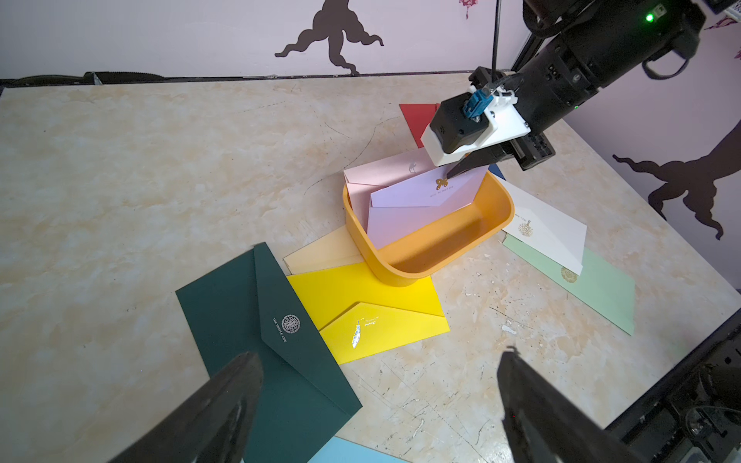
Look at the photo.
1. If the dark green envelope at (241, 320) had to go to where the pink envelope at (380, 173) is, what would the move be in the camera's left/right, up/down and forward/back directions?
Right by 0.162 m, then up by 0.168 m, then forward by 0.056 m.
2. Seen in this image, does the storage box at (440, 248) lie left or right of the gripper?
Right.
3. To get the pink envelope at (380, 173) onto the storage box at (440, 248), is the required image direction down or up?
Down.
